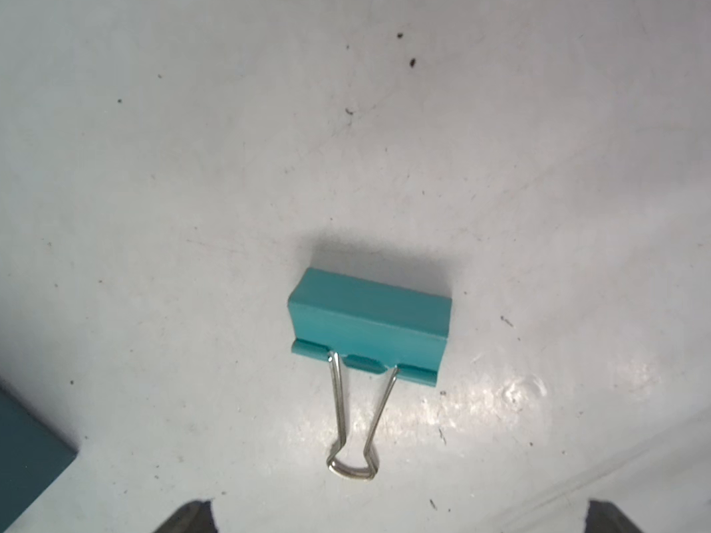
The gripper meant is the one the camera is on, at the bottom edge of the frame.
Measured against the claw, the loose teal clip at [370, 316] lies left.
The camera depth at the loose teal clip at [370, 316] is 14 cm.
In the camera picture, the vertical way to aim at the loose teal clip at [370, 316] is up.
